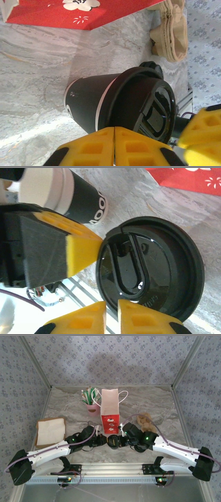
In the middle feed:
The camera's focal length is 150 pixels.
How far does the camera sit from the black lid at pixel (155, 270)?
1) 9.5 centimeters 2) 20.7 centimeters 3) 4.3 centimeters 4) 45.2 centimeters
1

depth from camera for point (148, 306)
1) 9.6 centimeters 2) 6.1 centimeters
1

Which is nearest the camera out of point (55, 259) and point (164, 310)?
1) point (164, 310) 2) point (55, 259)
1

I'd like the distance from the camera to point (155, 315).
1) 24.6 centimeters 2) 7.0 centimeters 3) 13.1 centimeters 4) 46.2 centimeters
2

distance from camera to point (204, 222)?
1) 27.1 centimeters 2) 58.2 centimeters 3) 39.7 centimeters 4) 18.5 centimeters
4

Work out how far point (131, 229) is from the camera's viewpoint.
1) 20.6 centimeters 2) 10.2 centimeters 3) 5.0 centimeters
2

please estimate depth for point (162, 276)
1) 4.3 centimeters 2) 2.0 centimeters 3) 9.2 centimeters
3

